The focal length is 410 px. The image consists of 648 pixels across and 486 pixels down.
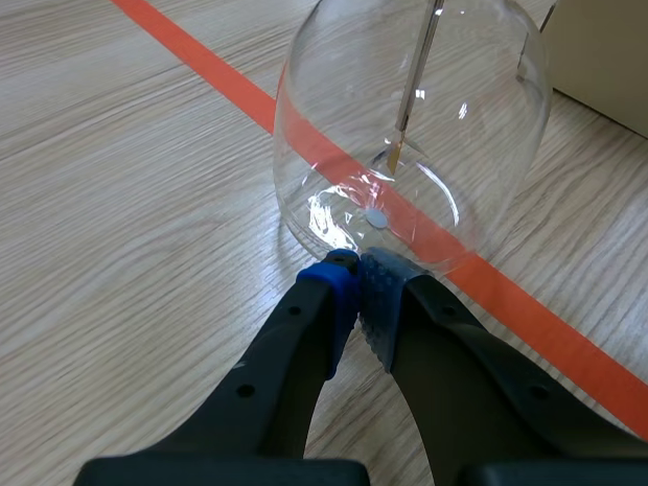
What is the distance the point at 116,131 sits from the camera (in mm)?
216

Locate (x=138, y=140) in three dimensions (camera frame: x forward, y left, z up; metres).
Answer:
(0.212, 0.096, 0.053)

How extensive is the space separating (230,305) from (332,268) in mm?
64

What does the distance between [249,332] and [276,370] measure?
85mm

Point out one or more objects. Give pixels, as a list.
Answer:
- thin metal rod (421, 63)

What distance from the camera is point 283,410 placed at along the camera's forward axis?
0.216ft

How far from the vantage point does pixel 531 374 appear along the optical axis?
6.9cm

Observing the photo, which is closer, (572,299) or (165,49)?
(572,299)

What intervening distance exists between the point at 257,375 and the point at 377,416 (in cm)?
8.3

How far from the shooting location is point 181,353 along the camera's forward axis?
14.8cm

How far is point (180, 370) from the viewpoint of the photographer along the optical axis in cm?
14.5

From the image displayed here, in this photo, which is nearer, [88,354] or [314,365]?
[314,365]

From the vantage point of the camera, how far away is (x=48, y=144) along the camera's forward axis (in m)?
0.209

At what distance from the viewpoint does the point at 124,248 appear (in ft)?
0.571

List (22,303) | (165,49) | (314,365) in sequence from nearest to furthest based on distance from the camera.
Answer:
1. (314,365)
2. (22,303)
3. (165,49)

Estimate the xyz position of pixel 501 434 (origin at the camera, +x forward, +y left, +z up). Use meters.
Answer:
(0.066, -0.029, -0.031)

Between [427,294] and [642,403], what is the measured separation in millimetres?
111

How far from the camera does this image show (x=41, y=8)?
287mm
